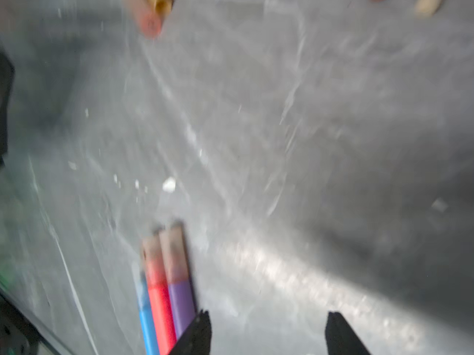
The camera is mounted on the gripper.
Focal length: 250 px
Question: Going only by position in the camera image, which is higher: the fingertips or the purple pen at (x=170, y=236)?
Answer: the purple pen at (x=170, y=236)

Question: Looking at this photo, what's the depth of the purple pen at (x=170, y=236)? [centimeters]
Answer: approximately 18.3 centimeters

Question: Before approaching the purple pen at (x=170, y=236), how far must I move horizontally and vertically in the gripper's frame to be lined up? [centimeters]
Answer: left by 6.9 centimeters / down by 2.7 centimeters

